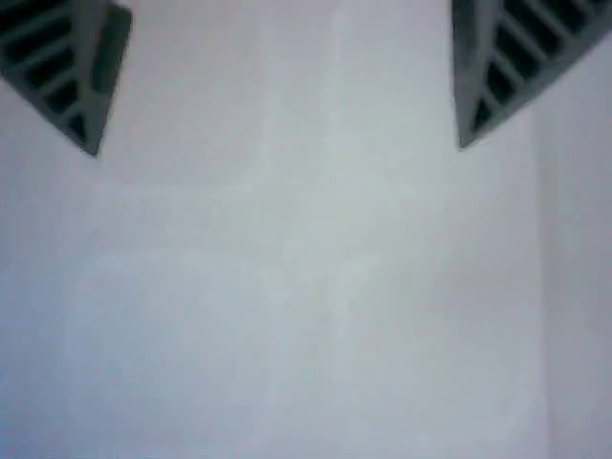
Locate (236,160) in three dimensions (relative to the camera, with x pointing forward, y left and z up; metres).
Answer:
(0.223, 0.036, 0.036)

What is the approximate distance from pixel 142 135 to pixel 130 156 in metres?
0.01

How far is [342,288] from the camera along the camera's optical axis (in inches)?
8.68

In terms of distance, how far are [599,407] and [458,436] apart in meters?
0.07

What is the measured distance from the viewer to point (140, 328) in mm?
237

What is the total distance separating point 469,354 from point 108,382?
0.635ft

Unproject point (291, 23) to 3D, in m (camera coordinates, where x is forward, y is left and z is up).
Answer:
(0.213, 0.007, 0.102)

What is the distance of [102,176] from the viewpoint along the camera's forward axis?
23.3cm

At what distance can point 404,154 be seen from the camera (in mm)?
211

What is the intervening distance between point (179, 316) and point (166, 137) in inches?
3.75

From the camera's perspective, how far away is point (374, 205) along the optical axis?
21.5 cm

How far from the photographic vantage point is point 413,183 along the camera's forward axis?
21.1 centimetres

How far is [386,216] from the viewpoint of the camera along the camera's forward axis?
0.21 metres

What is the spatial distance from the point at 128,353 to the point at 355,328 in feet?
0.41

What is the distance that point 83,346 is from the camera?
0.795 ft

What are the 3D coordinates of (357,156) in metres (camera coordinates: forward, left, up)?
(0.215, -0.026, 0.037)

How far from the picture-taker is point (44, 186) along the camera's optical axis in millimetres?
238

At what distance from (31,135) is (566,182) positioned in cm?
27.5
